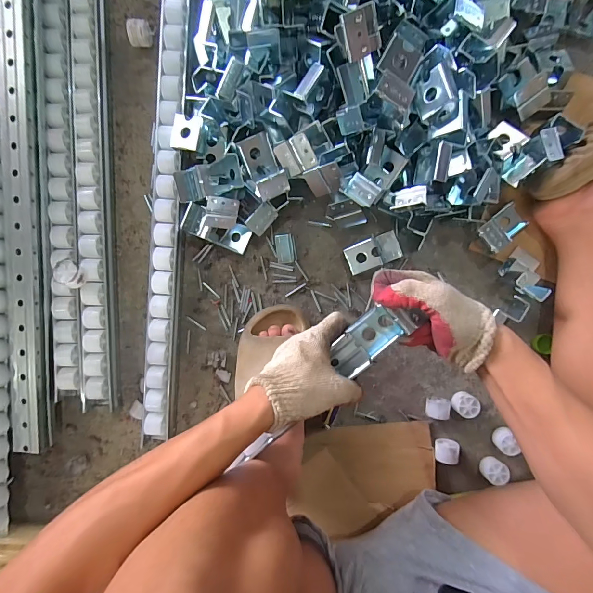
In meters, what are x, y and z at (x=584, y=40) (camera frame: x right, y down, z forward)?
(0.444, -0.395, 0.541)

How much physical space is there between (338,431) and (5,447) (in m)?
0.499

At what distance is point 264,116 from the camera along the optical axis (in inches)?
19.21

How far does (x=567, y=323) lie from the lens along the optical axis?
0.499 m

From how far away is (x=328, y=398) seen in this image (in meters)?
0.337

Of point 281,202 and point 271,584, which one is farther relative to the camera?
point 281,202

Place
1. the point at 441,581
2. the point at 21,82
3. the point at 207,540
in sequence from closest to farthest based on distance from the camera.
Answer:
the point at 207,540
the point at 441,581
the point at 21,82

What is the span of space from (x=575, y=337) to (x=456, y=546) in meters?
0.318

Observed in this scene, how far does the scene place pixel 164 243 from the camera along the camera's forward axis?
522mm

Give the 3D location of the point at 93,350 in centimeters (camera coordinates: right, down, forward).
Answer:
(-31.1, 8.3, 53.6)

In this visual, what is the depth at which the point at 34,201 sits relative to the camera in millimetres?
496

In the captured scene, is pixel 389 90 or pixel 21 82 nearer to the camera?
pixel 389 90

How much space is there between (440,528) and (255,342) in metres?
0.335

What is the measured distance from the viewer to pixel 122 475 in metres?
0.285

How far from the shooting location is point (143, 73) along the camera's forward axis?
54.9 centimetres

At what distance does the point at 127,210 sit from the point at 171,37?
0.259m

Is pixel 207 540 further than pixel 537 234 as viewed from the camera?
No

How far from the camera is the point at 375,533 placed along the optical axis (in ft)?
1.535

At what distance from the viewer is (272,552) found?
0.804 feet

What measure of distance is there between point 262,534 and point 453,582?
292mm

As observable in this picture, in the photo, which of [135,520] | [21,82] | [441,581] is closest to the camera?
[135,520]

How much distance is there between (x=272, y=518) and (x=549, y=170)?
0.565 meters

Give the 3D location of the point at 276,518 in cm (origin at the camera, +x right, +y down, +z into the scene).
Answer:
(-1.7, 19.2, 30.3)
